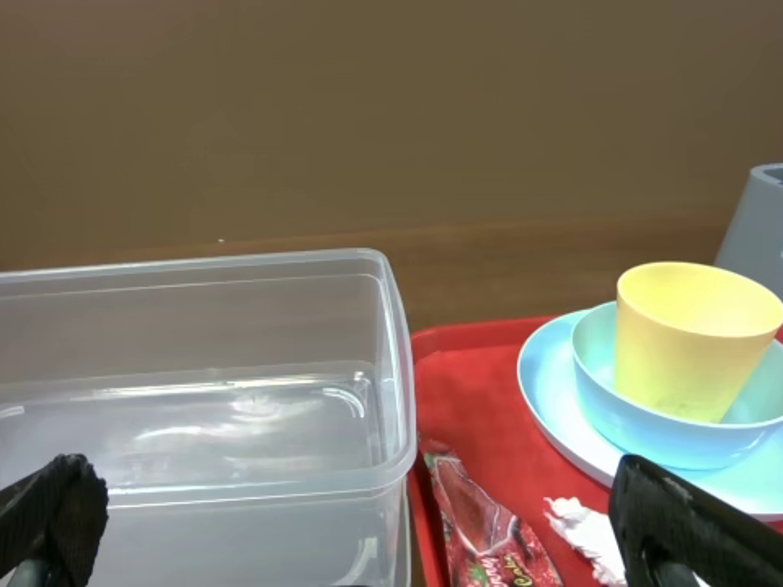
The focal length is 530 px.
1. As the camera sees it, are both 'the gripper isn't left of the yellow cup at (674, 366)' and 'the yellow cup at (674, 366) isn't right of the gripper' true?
no
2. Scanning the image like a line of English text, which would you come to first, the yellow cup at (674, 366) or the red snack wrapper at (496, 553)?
the red snack wrapper
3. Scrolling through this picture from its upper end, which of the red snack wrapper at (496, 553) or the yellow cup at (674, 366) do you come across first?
the yellow cup
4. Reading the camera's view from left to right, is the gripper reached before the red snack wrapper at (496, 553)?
yes
